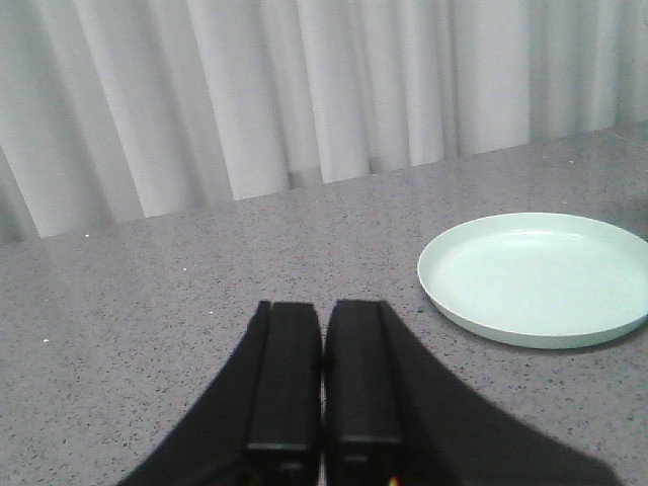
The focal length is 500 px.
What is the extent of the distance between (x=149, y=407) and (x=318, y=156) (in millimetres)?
455

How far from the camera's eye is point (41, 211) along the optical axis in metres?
0.703

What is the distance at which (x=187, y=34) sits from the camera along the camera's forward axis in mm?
647

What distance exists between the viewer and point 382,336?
0.329 ft

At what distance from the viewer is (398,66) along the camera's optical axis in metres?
0.677

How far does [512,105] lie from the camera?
2.286 ft

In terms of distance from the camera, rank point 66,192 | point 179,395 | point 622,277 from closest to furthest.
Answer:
point 179,395
point 622,277
point 66,192

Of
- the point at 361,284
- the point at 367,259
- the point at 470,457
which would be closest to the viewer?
the point at 470,457

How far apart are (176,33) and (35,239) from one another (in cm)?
35.3

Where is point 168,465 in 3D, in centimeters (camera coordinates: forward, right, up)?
(6.4, -2.0, -3.1)

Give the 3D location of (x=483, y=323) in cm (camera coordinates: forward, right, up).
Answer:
(35.0, 11.1, -7.2)

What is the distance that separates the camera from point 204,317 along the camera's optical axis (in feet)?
1.496

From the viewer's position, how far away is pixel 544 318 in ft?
1.215

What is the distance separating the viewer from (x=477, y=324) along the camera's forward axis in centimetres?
35.2

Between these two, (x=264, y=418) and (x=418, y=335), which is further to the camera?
(x=418, y=335)

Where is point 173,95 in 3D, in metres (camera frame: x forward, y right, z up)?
(0.686, -0.208, 0.172)

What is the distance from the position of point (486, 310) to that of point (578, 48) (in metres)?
0.481

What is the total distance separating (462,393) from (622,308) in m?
0.350

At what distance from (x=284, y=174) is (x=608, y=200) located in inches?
16.43

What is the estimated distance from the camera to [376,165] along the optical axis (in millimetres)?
753

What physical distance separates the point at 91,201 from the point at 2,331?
0.272m

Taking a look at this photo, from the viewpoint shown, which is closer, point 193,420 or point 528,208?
point 193,420

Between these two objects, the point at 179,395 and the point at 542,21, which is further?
the point at 542,21
